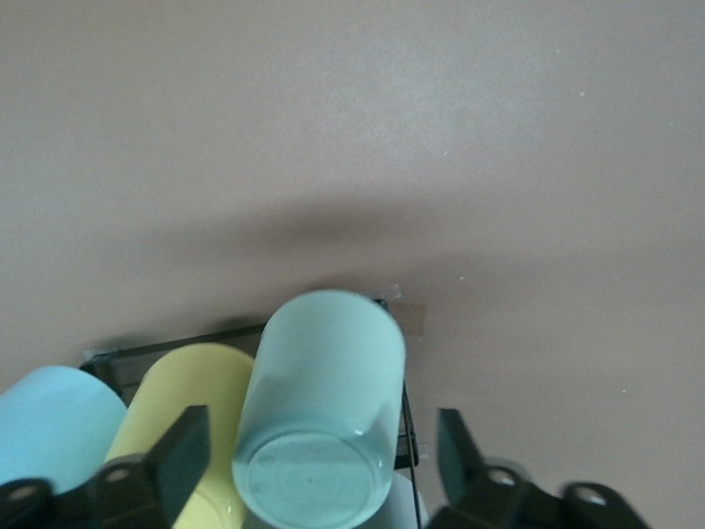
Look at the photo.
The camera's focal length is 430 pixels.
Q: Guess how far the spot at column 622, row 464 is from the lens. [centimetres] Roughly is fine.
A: 32 cm
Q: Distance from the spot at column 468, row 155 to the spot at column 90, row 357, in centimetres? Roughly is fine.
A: 30 cm
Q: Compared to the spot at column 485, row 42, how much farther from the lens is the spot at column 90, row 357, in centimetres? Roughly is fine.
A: 5 cm
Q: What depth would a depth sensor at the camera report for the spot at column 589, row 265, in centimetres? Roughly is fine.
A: 29 cm
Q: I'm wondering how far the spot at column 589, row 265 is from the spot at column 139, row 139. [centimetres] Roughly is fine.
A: 31 cm
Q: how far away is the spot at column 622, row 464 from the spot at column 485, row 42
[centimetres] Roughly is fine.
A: 32 cm
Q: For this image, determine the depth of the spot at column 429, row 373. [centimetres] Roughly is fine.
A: 31 cm
